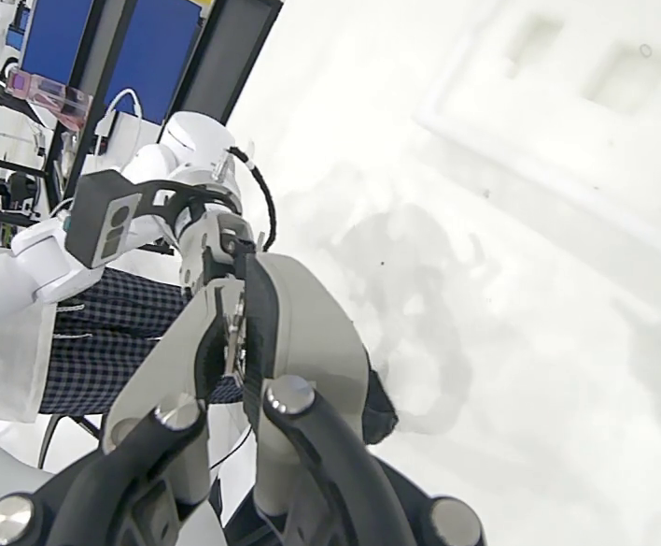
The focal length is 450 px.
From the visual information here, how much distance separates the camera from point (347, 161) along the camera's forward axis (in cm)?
62.5

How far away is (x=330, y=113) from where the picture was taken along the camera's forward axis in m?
0.659

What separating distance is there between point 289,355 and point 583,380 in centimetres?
38.8

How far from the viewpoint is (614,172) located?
38.7 centimetres

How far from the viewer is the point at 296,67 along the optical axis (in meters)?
0.728

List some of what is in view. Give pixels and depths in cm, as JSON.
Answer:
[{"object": "key", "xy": [232, 337], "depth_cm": 11.1}]

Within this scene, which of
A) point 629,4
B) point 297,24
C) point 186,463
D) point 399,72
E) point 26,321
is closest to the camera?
point 186,463

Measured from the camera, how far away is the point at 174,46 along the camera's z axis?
2.086 metres

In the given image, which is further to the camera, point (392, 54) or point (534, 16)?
point (392, 54)

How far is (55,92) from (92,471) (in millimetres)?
1264

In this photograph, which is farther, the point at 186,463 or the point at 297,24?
the point at 297,24

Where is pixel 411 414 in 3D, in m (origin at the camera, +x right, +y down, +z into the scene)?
(0.084, 0.155, 0.503)

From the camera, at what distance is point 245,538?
994mm

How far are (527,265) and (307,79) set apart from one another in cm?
44.4

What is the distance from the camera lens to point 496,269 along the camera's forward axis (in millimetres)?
470

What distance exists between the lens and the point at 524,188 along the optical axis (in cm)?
46.4

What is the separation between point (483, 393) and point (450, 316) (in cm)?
8.2

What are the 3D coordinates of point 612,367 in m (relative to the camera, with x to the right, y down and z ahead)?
(0.225, 0.077, 0.393)
